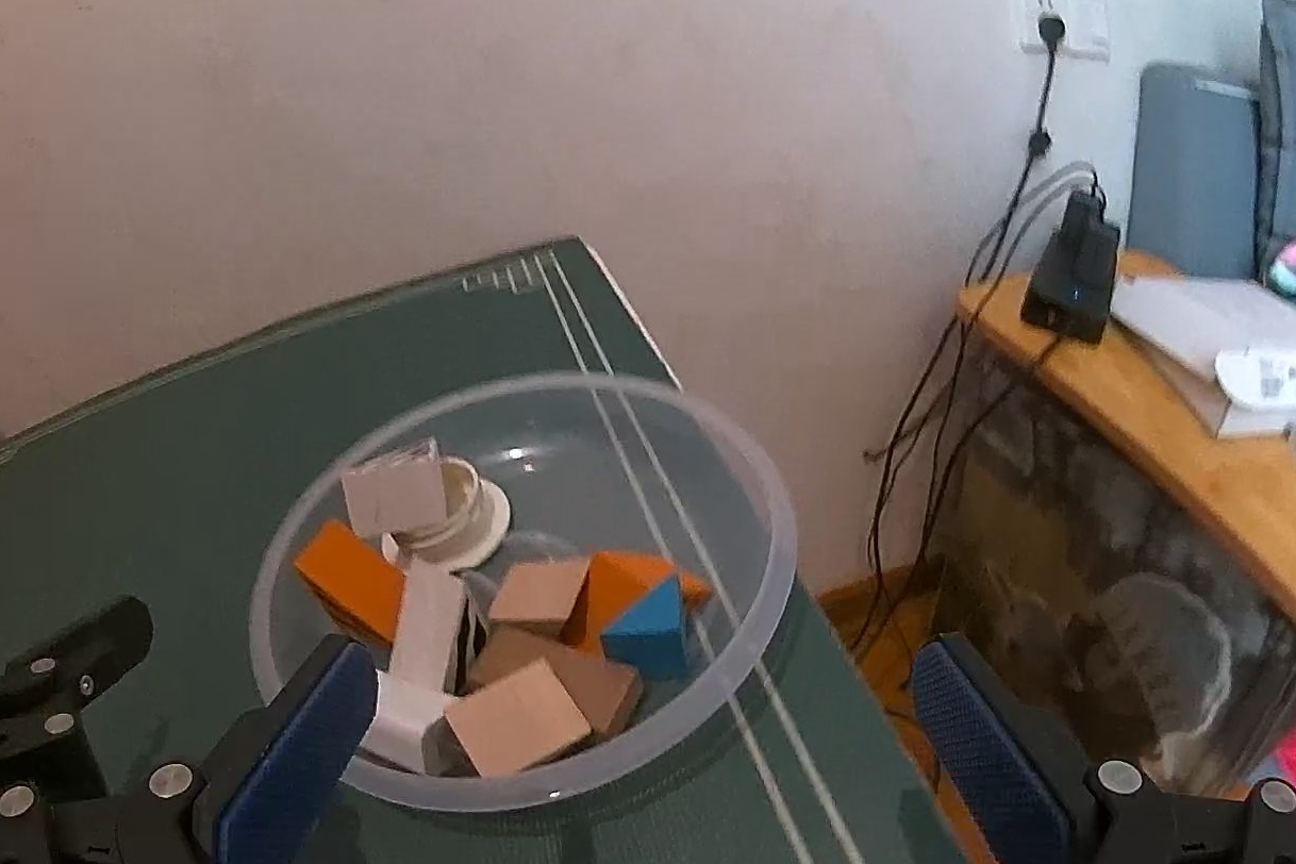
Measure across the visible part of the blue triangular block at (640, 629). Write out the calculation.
True size ≈ 2.7 cm
Endpoints: (602, 632), (682, 626)
Apparent size = √((682 − 602)² + (632 − 626)²) = 80 px
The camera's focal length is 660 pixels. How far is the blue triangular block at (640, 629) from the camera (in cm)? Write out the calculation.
Depth = focal length × true size / apparent size = 660 × 2.7 / 80 = 22.3 cm
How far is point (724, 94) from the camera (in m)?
0.55
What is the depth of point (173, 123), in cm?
43.8
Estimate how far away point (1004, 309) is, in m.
0.60
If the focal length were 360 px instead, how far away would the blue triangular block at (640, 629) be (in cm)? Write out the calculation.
Depth = focal length × true size / apparent size = 360 × 2.7 / 80 = 12.2 cm
